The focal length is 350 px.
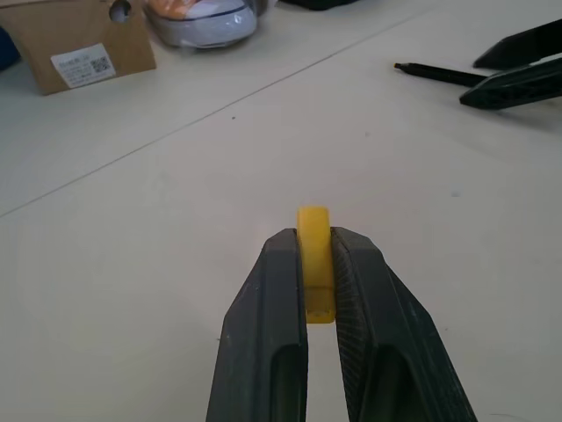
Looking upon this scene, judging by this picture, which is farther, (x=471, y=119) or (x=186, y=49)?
(x=186, y=49)

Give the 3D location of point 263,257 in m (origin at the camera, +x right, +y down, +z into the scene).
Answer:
(-0.004, 0.010, 0.077)

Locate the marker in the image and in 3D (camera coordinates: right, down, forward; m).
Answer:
[435, 74], at (0.136, -0.121, 0.304)

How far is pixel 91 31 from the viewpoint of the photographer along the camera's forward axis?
32.4 cm

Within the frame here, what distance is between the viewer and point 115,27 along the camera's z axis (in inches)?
12.99

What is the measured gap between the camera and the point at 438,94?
290mm

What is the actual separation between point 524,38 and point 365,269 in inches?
12.46

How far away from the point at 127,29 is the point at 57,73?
0.266 feet

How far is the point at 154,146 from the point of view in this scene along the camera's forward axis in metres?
0.27

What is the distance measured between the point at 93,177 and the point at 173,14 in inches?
9.16

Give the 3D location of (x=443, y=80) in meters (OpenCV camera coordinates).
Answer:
(0.143, -0.116, 0.303)

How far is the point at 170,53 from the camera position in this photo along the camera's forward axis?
392mm

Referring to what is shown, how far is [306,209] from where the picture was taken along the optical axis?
97 mm

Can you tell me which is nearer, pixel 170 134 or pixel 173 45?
pixel 170 134

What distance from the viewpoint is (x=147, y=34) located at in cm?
34.6

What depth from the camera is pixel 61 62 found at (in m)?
0.33

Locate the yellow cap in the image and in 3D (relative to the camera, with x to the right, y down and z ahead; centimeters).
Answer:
(313, 220), at (0.9, 0.2, 9.5)

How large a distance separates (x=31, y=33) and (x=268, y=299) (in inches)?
14.72

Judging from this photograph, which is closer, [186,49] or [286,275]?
[286,275]
